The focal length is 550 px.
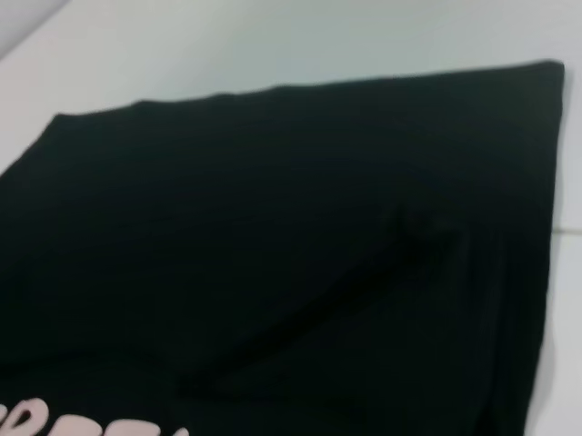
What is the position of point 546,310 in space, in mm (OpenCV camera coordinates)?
(134, 49, 297)

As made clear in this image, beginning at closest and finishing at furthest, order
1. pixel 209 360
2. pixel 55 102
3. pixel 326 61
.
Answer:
pixel 209 360 < pixel 326 61 < pixel 55 102

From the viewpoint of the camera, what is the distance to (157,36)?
2.510 feet

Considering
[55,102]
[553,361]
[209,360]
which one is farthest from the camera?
[55,102]

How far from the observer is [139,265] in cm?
42.3

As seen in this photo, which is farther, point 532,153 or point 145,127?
point 145,127

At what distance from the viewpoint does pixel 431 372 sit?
288mm

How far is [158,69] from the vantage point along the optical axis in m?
0.685

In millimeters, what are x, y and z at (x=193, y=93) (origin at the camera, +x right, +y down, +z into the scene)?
(-114, -140, 611)

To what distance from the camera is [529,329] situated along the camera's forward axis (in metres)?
0.290

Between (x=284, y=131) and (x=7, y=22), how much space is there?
666 millimetres

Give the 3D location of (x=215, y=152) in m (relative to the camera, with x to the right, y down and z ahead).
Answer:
(-0.074, -0.062, 0.506)

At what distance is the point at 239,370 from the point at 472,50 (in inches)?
13.85

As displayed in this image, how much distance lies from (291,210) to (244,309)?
0.091 metres

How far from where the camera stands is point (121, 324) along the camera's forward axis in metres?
0.383

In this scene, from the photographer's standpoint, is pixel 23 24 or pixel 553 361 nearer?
pixel 553 361

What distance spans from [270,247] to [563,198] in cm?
19.3

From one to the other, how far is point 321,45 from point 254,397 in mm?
409

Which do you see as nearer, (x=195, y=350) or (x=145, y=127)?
(x=195, y=350)

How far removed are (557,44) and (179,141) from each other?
348 mm

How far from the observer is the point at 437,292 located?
1.053ft

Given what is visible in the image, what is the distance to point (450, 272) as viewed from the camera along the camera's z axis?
32.8cm

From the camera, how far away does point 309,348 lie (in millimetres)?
321
